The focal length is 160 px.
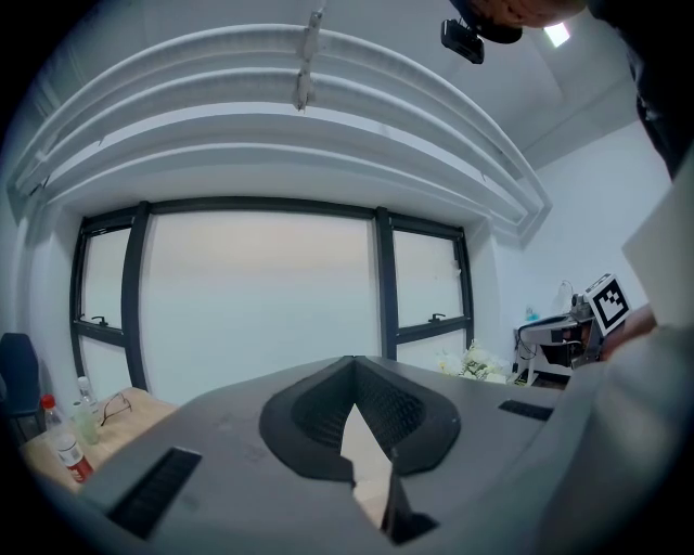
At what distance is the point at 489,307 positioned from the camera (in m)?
1.15

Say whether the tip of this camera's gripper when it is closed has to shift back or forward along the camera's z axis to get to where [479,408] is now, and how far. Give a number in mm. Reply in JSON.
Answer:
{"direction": "back", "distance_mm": 67}

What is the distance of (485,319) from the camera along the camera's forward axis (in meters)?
1.18

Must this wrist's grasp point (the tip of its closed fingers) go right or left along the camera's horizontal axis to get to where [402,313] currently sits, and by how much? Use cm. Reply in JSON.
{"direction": "right", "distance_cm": 35.5}

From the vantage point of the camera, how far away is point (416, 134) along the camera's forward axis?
0.66 metres

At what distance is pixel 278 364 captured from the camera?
813 millimetres

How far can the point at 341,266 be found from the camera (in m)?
1.01

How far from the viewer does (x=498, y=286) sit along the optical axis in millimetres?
1087

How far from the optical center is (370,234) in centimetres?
111.9

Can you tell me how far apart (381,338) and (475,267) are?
43.04 inches

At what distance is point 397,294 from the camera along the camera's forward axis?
1077mm

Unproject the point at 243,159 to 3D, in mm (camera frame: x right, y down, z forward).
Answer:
(-490, -548, 582)

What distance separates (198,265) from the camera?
29.12 inches

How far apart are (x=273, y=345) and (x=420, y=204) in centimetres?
127.7

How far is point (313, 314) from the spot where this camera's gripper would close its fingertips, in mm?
850

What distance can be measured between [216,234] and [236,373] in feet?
2.64

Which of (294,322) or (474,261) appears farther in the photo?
(474,261)

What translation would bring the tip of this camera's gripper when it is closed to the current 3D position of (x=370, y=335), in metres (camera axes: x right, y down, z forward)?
(0.124, 0.314, 0.902)

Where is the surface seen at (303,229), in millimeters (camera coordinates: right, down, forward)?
(-286, -302, 967)

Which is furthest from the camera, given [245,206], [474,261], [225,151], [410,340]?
[474,261]

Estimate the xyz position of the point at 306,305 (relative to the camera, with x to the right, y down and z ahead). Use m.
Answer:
(-0.247, 0.155, 0.912)

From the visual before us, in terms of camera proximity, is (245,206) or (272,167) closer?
(272,167)

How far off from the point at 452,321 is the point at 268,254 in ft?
4.73

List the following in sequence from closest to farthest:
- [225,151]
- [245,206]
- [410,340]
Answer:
[225,151]
[245,206]
[410,340]

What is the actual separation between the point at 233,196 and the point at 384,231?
3.214ft

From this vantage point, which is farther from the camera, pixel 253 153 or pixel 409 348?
pixel 409 348

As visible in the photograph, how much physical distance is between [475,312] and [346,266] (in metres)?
1.26
